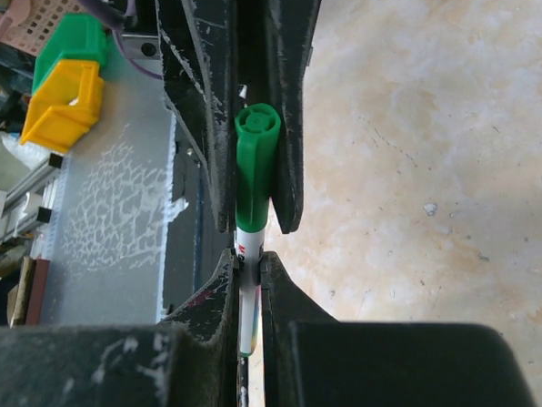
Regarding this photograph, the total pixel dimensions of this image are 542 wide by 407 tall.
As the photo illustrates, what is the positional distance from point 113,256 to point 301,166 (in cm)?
44.7

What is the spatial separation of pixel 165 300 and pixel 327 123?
0.246m

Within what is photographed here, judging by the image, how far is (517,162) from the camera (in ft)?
0.684

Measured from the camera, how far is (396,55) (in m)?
0.283

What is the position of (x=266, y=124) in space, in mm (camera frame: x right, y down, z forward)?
(-1, -21, 95)

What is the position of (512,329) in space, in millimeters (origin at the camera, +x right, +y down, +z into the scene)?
(128, 67, 188)

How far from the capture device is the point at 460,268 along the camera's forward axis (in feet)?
0.695

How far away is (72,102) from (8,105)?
2722 millimetres

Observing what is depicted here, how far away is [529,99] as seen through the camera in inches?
8.41

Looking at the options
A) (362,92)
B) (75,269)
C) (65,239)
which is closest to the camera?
(362,92)

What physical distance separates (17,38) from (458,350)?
1.003 m

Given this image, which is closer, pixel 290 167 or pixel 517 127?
pixel 290 167

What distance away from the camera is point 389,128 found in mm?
269

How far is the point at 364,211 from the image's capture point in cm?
26.4

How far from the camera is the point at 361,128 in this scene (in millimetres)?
286

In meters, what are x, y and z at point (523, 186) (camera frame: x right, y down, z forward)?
(0.144, -0.010, 0.203)

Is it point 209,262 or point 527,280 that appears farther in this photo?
point 209,262

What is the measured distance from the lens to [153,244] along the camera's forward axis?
1.388 ft

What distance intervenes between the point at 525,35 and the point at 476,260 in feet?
0.477

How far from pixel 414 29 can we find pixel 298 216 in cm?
24.7

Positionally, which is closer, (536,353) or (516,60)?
(536,353)

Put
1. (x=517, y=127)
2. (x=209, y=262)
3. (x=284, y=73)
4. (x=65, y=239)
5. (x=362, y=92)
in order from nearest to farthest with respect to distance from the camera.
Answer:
(x=284, y=73), (x=517, y=127), (x=362, y=92), (x=209, y=262), (x=65, y=239)

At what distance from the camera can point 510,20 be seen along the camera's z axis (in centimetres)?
23.4
